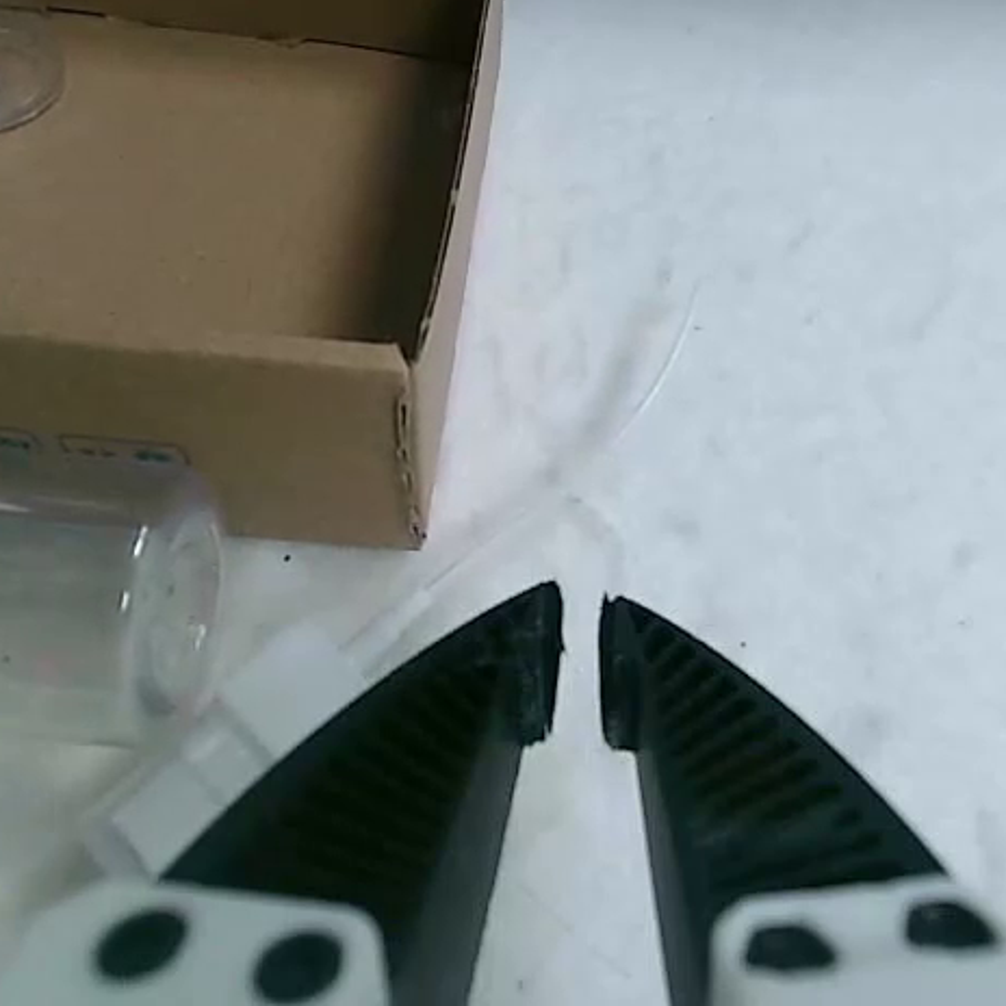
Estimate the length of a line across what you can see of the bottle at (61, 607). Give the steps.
Actual span ≈ 4.2 cm
Edges: (52, 738), (73, 452)
Apparent span = √((73 − 52)² + (738 − 452)²) = 287 px
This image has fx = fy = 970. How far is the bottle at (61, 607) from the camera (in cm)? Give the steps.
Distance = focal length × actual span ÷ apparent span = 970 × 4.2 ÷ 287 = 14.2 cm
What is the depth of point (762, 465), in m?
0.204
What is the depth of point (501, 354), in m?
0.210
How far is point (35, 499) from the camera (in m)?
0.139
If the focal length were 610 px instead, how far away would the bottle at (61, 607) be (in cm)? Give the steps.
Distance = focal length × actual span ÷ apparent span = 610 × 4.2 ÷ 287 = 8.9 cm
